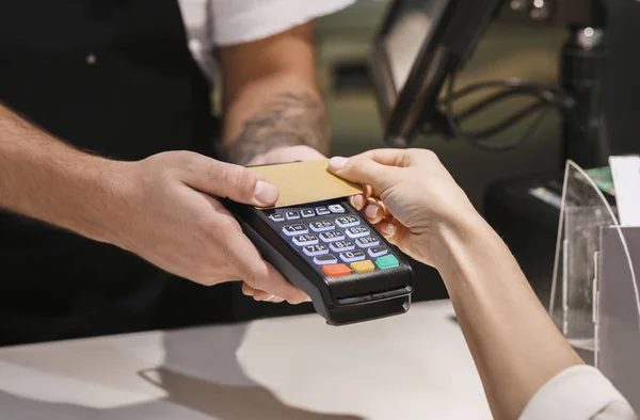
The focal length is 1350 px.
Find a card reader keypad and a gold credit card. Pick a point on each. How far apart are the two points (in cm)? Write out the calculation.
Card reader keypad: at (334, 240), depth ≈ 93.8 cm
Gold credit card: at (305, 182), depth ≈ 98.5 cm
Offset in the image plane ≈ 4.6 cm
Depth offset = 98.5 - 93.8 = 4.7 cm
Straight-line distance = √(offset in the image plane² + depth offset²) = √(4.6² + 4.7²) = 6.6 cm
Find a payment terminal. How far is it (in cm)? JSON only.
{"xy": [331, 258], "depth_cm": 91.4}
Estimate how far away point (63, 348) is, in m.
1.081
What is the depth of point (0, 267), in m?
1.303
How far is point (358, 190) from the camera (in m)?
0.991
